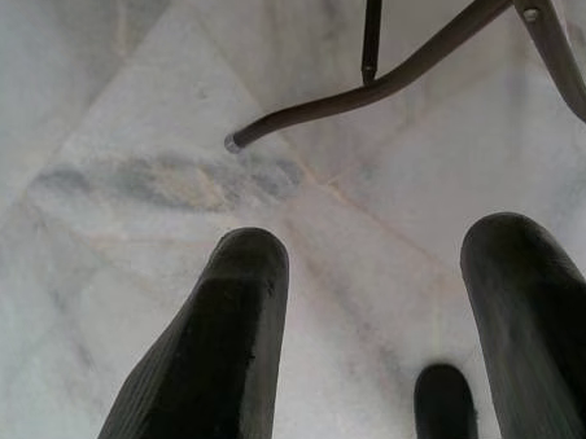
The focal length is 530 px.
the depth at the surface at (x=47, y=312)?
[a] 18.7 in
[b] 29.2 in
b
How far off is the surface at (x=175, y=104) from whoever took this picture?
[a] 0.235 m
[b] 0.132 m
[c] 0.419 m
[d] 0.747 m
d
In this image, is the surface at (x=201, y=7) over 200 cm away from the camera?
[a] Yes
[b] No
b
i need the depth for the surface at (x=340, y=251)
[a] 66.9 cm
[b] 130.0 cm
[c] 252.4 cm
a
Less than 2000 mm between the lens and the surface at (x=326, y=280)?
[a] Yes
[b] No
a
